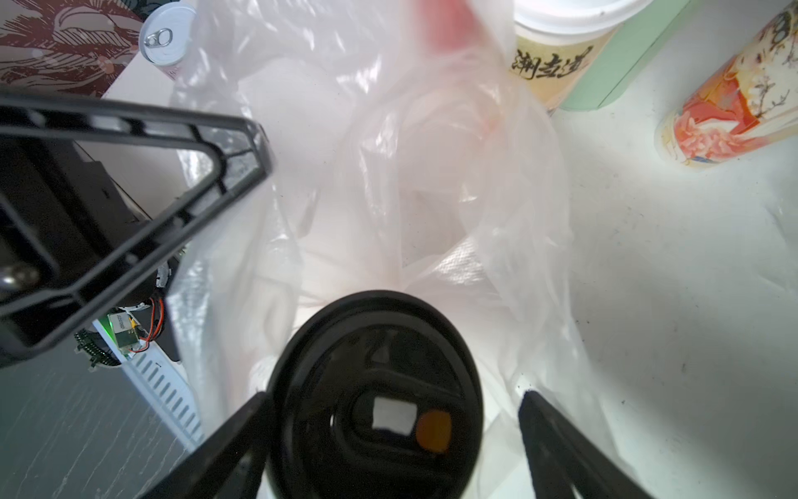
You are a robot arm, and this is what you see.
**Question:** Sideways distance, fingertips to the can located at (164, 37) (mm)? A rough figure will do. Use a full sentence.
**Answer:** The side offset from the fingertips to the can located at (164, 37) works out to 262 millimeters to the left.

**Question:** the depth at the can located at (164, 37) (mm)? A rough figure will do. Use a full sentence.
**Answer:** Along the camera's viewing axis, the can located at (164, 37) is 311 millimeters out.

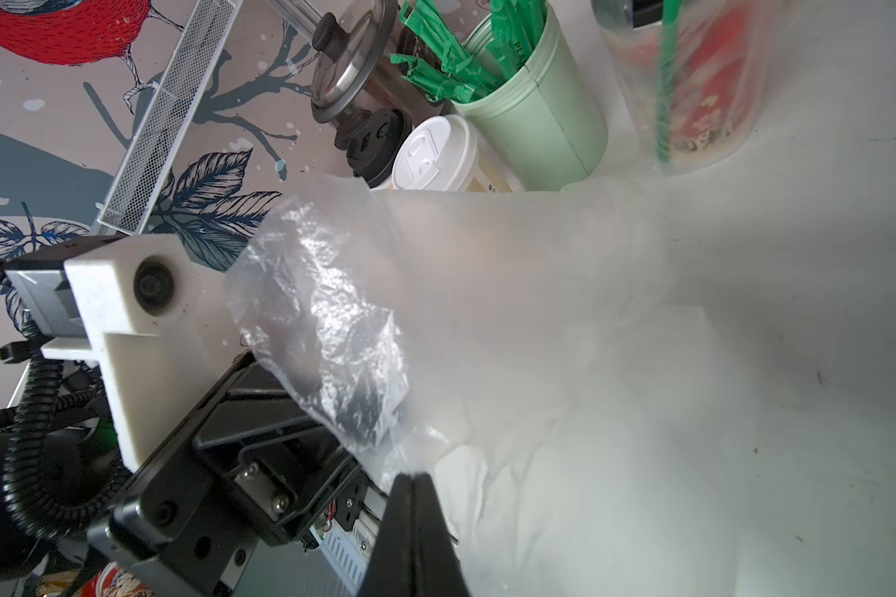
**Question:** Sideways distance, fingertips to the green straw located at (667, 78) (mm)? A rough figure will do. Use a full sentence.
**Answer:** The side offset from the fingertips to the green straw located at (667, 78) works out to 163 millimeters to the right.

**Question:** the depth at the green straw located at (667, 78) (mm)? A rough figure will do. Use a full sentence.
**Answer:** Along the camera's viewing axis, the green straw located at (667, 78) is 218 millimeters out.

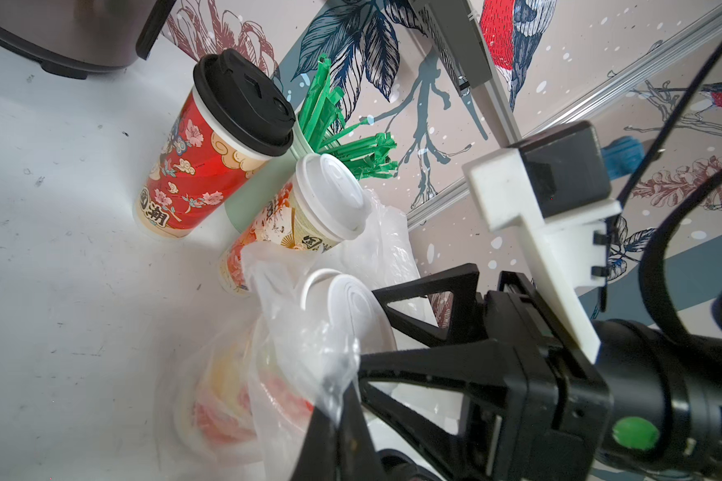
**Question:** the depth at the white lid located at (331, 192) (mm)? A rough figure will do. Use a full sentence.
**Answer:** Along the camera's viewing axis, the white lid located at (331, 192) is 234 millimeters out.

